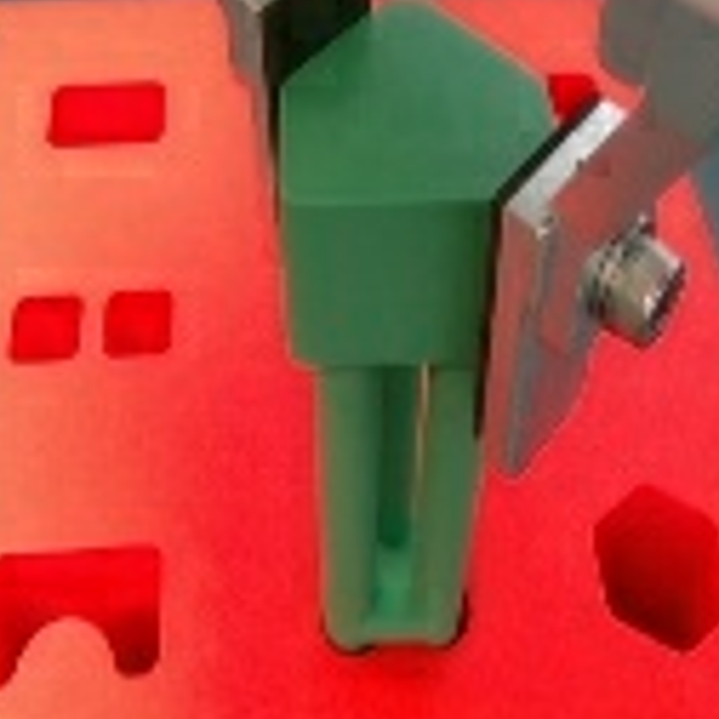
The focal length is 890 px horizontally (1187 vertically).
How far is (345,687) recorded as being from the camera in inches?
7.64

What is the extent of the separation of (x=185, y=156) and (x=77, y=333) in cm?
5.5

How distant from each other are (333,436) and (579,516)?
85mm

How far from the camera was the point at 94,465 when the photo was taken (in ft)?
0.72

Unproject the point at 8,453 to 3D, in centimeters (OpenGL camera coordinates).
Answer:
(-8.7, -1.8, -22.0)

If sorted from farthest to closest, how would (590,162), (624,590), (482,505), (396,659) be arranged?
1. (624,590)
2. (482,505)
3. (396,659)
4. (590,162)

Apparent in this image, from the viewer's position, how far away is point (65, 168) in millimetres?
275

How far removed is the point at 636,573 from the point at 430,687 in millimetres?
80

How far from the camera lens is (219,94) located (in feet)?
0.98

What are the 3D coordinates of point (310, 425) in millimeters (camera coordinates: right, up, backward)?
(-12, -13, -231)

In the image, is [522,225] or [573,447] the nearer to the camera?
[522,225]

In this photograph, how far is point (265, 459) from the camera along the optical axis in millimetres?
225

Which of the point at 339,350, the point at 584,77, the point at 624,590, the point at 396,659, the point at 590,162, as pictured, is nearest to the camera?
the point at 590,162

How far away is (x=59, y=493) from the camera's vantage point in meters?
0.21

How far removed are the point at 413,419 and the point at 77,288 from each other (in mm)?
112

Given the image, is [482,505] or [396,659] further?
[482,505]

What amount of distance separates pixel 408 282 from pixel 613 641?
0.347 feet

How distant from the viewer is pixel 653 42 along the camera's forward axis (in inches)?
3.80

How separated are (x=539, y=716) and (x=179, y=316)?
4.91 inches

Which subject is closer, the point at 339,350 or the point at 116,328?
the point at 339,350

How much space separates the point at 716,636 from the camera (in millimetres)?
206

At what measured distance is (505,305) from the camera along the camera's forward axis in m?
0.12

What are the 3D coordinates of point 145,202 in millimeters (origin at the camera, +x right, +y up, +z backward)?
(-63, 34, -269)
